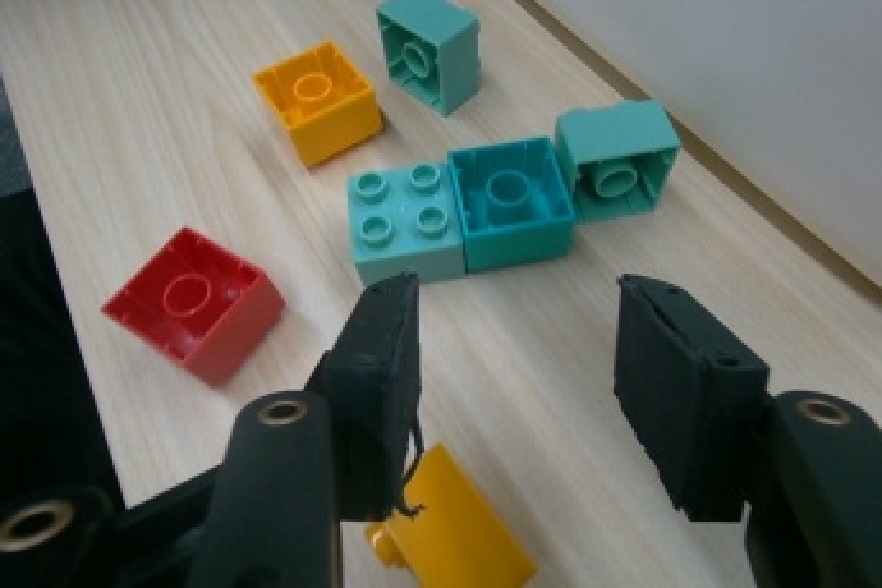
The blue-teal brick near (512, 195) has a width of 0.03 m.
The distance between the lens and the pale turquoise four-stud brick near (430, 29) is 0.18 m.
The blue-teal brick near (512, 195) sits 0.17 m from the camera.
